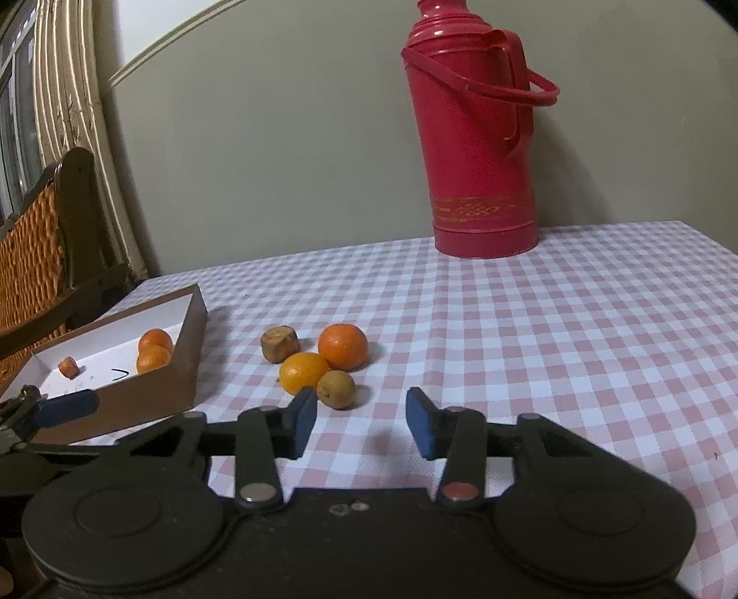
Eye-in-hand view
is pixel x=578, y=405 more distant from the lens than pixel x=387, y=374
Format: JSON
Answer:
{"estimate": false}
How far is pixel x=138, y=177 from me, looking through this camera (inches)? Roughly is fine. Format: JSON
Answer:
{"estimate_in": 26}
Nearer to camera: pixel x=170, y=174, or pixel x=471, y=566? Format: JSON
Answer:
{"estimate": "pixel x=471, y=566"}
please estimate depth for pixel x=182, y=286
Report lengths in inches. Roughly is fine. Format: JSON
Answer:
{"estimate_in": 23}
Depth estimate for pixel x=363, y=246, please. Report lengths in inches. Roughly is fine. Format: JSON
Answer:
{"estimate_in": 22}
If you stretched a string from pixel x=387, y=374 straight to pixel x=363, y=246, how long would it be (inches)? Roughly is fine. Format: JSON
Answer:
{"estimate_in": 13}
